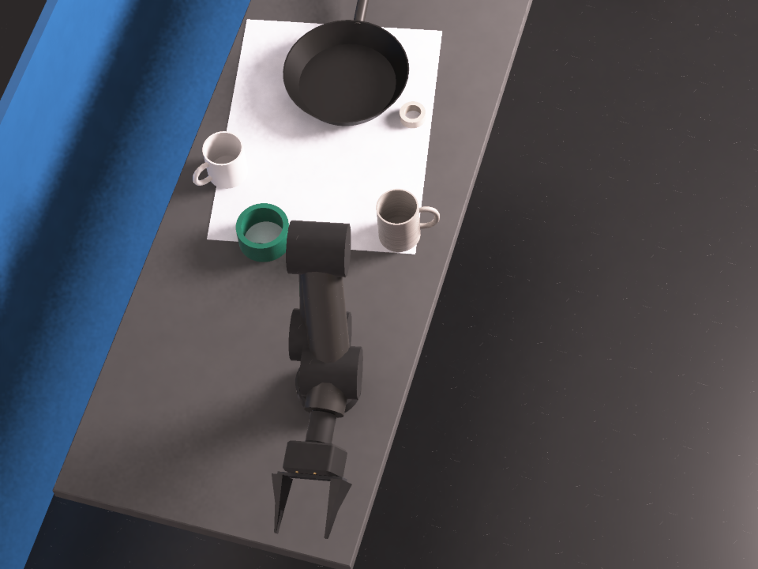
Question: Which is farther away in this picture, the spot at pixel (662, 125) or the mug seen at (401, 220)?
Answer: spot at pixel (662, 125)

Question: what is distance between the pan seen at (346, 70) and the mug seen at (401, 220)
Answer in m. Round it. Leave out the unit.
Answer: 0.4

Question: Check: the pan seen at (346, 70) nearer than 9 m to camera?
Answer: yes

